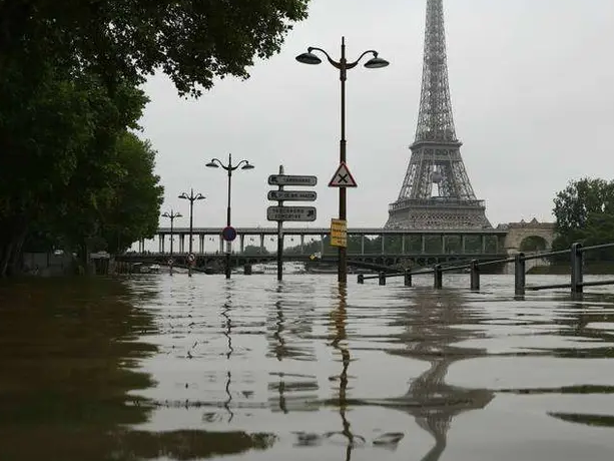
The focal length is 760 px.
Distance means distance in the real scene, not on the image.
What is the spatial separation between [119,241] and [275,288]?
2066 inches

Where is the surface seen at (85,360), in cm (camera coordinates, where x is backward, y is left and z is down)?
(-316, 89, 53)

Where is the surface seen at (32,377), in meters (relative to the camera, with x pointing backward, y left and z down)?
(-2.69, 0.94, 0.50)

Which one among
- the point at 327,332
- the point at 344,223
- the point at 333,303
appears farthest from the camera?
the point at 344,223

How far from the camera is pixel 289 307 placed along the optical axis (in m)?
7.73

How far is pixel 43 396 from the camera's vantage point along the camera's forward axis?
89.3 inches

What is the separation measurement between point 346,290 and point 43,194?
18.4m

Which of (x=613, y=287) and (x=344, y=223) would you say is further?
(x=344, y=223)

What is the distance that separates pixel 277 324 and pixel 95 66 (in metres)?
14.6

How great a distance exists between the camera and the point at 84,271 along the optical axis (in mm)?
56168

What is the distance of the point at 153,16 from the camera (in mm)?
15721

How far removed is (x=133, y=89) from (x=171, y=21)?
33.0 feet

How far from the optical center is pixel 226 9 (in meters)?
16.2

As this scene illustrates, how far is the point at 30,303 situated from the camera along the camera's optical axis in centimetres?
867

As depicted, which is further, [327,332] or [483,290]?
[483,290]

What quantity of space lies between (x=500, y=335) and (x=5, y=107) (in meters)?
20.4

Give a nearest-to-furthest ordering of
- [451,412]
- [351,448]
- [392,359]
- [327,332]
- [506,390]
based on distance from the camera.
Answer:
1. [351,448]
2. [451,412]
3. [506,390]
4. [392,359]
5. [327,332]

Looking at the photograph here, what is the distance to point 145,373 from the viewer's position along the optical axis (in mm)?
2773

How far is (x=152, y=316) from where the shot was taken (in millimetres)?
6248

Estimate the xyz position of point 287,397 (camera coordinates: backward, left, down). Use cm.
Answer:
(-223, 5, 48)

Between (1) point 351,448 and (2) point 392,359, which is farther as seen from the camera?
(2) point 392,359

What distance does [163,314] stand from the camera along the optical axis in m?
6.53

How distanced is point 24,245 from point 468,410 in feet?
191
